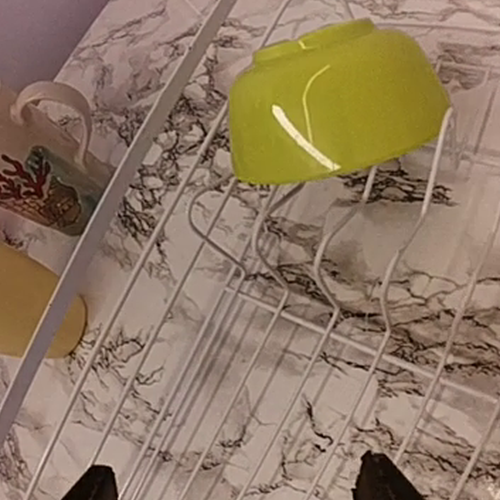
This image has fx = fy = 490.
For the rack at (248, 276) to reach the cream mug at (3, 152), which vertical direction in the image does it need to move? up
Right or left — which way should the gripper go to line up with the cream mug? left
Imagine the robot picked up the pale green bowl at (346, 97) and placed it at the rack at (248, 276). Would it have moved the object closer to the camera or farther from the camera? farther
In the frame, are the jaws right or left of the pale green bowl at (346, 97)? left
Is the rack at (248, 276) to the right or left of the gripper in the image? right
For the rack at (248, 276) to reach the pale green bowl at (346, 97), which vertical direction in the image does it need to move? up
